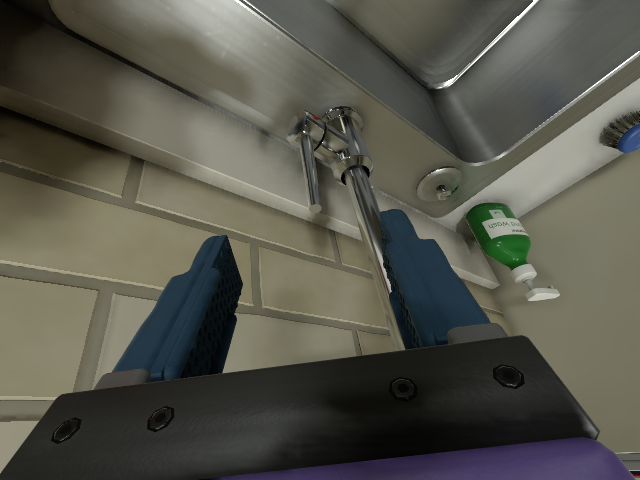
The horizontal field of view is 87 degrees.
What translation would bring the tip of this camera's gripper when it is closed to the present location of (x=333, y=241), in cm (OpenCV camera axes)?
(2.1, -0.3, 23.1)

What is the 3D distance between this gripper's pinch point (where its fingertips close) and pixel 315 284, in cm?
17.3

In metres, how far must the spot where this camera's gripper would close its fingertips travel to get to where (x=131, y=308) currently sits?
0.127

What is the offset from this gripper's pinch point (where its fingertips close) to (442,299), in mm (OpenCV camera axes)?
(38, 11, -64)

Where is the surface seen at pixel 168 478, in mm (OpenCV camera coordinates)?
(-23, 36, 51)

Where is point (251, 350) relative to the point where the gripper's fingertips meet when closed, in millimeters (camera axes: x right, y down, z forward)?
(-43, 75, 87)

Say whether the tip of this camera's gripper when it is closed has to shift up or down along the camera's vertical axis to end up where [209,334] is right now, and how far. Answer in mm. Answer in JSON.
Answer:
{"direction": "down", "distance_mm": 28}

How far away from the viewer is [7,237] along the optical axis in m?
0.185

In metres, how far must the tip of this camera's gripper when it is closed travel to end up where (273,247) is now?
0.168

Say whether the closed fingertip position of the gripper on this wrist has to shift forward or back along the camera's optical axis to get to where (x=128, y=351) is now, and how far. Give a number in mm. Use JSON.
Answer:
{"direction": "back", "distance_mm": 62}

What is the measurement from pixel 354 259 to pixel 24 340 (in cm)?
29.0

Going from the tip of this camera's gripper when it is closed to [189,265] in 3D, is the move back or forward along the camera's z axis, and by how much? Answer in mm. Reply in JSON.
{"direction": "forward", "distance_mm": 94}

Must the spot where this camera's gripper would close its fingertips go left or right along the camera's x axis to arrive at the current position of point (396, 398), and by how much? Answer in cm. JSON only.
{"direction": "right", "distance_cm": 1.8}

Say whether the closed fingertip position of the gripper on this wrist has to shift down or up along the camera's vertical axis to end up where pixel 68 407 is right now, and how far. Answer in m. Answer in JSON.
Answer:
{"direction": "down", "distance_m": 0.028}

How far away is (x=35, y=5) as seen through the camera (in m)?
0.259

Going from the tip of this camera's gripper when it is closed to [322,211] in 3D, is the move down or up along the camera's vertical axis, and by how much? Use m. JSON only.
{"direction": "up", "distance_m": 0.036}

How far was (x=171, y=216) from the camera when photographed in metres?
0.264

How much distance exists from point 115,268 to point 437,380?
8.47 inches

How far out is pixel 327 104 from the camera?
363 millimetres

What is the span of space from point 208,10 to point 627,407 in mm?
656
